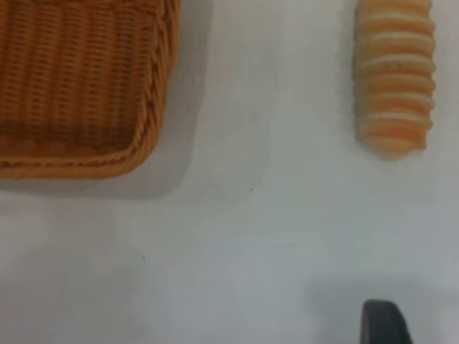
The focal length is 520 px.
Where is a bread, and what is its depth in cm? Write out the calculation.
Location: (394, 77)
Edges: (353, 79), (433, 79)
Span in pixels = 433 - 353 = 80 px
Actual span ≈ 6.2 cm
Depth = focal length * actual span / span in pixels = 520 * 6.2 / 80 = 40.3 cm
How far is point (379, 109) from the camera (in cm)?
39.8
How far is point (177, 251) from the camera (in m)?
0.42
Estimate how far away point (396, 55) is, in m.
0.40
